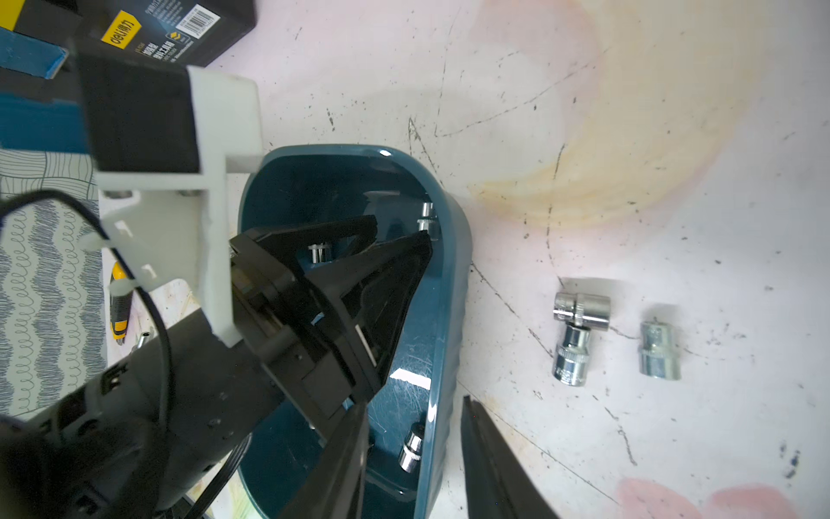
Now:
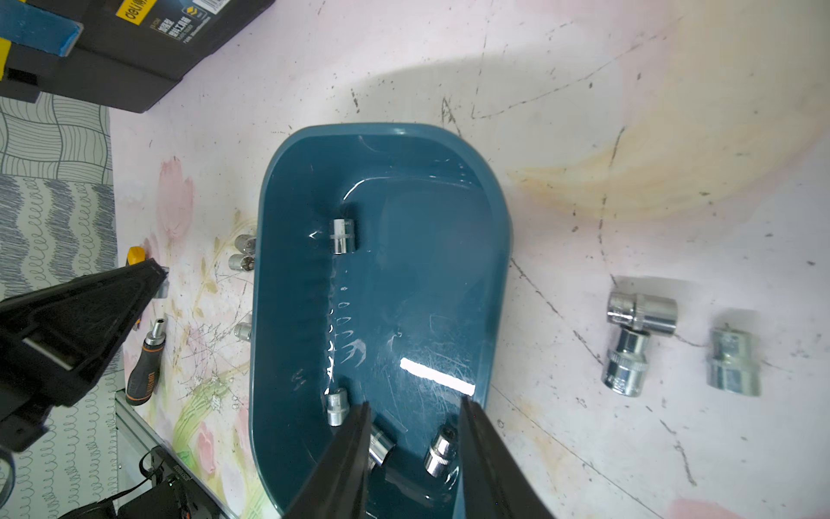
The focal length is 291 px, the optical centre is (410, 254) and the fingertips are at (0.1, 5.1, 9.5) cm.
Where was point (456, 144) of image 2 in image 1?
[410, 165]
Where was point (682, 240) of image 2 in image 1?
[615, 244]
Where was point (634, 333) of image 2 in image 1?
[577, 329]
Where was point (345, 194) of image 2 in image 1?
[322, 208]
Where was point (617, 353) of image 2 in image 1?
[564, 347]
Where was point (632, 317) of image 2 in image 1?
[573, 314]
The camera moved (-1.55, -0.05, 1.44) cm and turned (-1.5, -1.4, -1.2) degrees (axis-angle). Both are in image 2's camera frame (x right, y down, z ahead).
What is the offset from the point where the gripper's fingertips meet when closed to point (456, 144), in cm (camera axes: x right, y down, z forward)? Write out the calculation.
Same point in image 1: (410, 165)
Lens distortion: small
Corrected for the turn = (410, 165) rotated by (1.5, 1.4, 1.2) degrees = (419, 157)
Disparity in x = 419 - 456 = -37 px
Pixels from centre = 419 - 410 = 9 px
Depth = (focal length * move right - pixels from centre * move ahead) / disparity = (291 * (-1.55) - 9 * 1.44) / (-37) = (-451.05 - 12.96) / (-37) = -464.01 / (-37) = 12.5 cm
Right of the camera ~ 2.0 cm
Down from the camera ~ -4.4 cm
Offset = (right, down, depth) - fingertips = (2.0, -4.4, 12.5) - (0.1, 5.1, 9.5) = (1.9, -9.5, 3.0) cm
Would closing now pinch that exact spot? no
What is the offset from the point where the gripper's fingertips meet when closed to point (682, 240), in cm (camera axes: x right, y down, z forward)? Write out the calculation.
Same point in image 1: (615, 244)
Lens distortion: small
Corrected for the turn = (615, 244) rotated by (1.5, 1.4, 1.2) degrees = (626, 241)
Disparity in x = 626 - 682 = -56 px
Pixels from centre = 626 - 410 = 216 px
Depth = (focal length * move right - pixels from centre * move ahead) / disparity = (291 * (-1.55) - 216 * 1.44) / (-56) = (-451.05 - 311.04) / (-56) = -762.09 / (-56) = 13.6 cm
Right of the camera = (x - centre x) * depth / focal length = (682 - 410) * 13.6 / 291 = 12.7 cm
Down from the camera = (y - centre y) * depth / focal length = (240 - 254) * 13.6 / 291 = -0.7 cm
Offset = (right, down, depth) - fingertips = (12.7, -0.7, 13.6) - (0.1, 5.1, 9.5) = (12.6, -5.8, 4.1) cm
Would closing now pinch that exact spot? no
